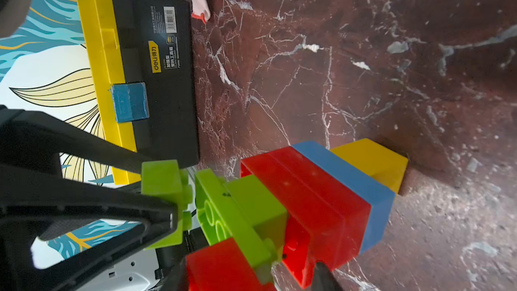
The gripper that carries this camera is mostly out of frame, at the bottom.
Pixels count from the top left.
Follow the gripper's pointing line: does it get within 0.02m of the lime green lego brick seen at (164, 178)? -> no
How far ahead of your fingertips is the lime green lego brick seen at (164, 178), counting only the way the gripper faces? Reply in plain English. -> Something like 0.043m.
